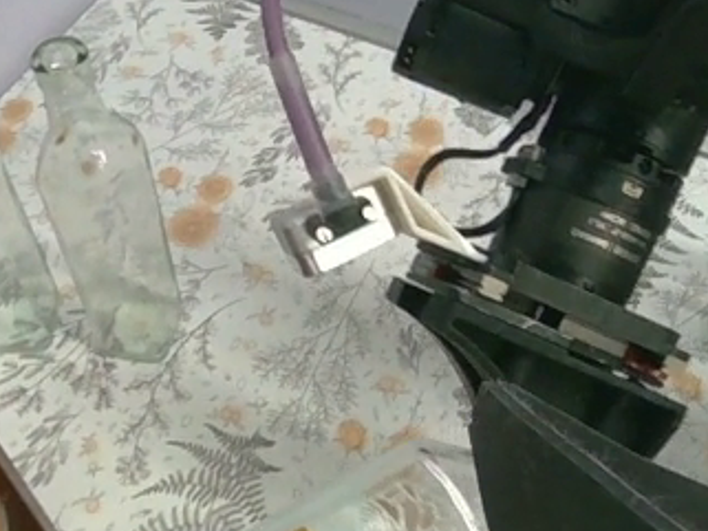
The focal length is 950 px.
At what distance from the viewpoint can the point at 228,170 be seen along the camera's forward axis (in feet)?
2.488

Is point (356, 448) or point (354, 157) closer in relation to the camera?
point (356, 448)

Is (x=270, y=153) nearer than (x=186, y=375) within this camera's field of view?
No

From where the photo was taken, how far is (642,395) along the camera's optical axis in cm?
36.4

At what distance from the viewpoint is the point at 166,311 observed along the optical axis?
631mm

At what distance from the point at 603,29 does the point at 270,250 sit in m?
0.404

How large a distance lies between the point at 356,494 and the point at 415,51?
17.3cm

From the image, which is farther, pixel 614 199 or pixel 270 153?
pixel 270 153

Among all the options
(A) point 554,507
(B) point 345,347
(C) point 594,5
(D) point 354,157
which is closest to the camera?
(A) point 554,507

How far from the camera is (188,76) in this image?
82.2 cm

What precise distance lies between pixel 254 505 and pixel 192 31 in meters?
0.455

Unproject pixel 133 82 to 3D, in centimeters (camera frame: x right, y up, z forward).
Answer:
(-19.5, 16.1, 81.7)

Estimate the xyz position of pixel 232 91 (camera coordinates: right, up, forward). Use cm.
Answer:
(-10.7, 14.9, 81.2)

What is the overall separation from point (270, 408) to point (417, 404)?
9.8 cm

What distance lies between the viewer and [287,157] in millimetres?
768

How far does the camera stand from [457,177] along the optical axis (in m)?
0.756

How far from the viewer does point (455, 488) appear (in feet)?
1.228

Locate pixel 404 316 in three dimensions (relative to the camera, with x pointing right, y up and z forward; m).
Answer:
(0.033, -0.036, 0.681)

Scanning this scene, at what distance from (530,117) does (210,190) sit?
407mm

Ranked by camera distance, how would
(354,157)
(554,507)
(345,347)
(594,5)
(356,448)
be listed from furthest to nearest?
(354,157), (345,347), (356,448), (594,5), (554,507)

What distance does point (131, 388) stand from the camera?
0.642 metres

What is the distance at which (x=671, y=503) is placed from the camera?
0.327ft

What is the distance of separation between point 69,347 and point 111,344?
0.038 m
